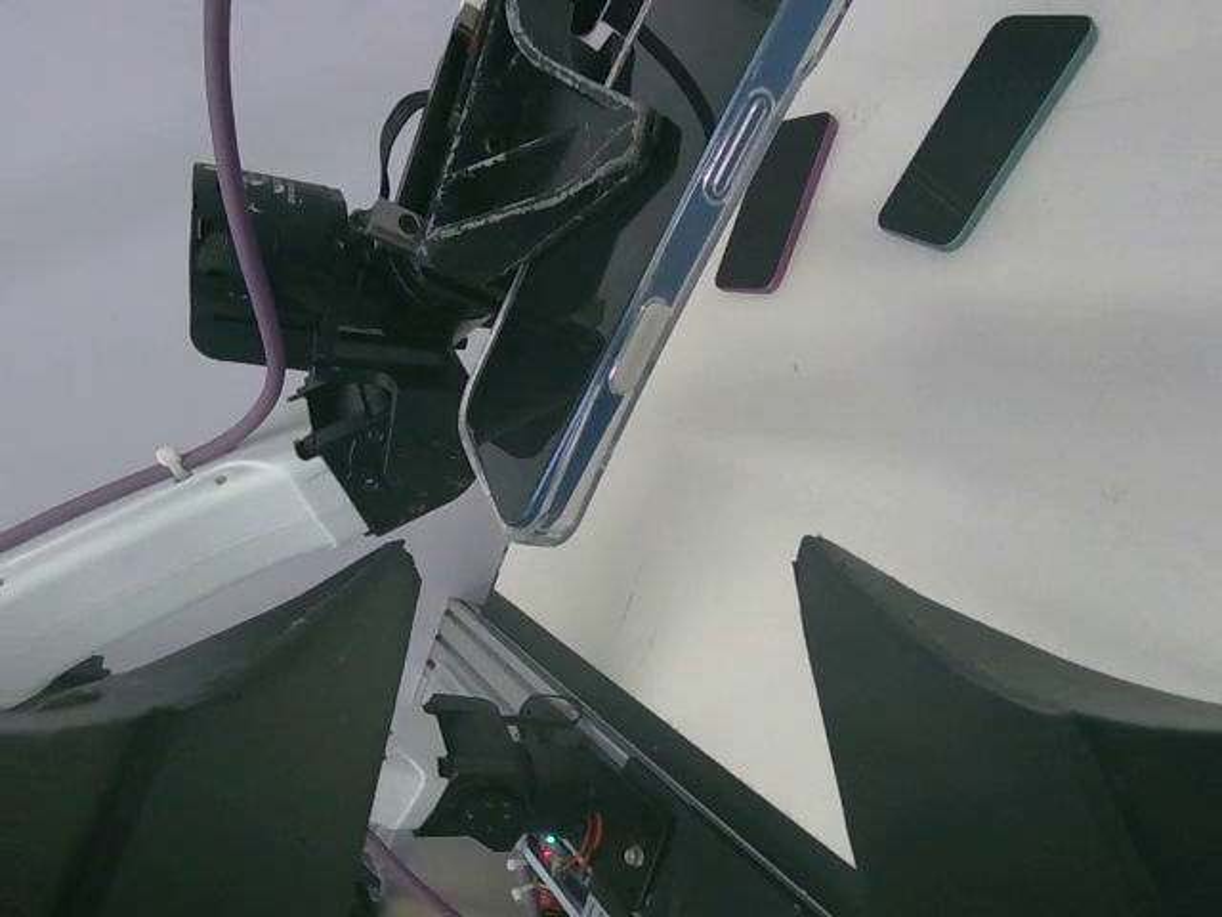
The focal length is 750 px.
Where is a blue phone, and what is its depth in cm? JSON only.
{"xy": [1028, 58], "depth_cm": 44.5}
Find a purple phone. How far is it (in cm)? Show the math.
Location: (778, 199)
Edge pixels: (744, 291), (807, 115)
Size in the image = √((807 − 744)² + (291 − 115)²) = 187 px
Real size ≈ 14.8 cm
Depth = focal length × real size ÷ size in the image = 750 × 14.8 ÷ 187 = 59.4 cm
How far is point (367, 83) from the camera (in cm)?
67.8
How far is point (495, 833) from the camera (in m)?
0.493
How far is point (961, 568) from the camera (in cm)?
39.8
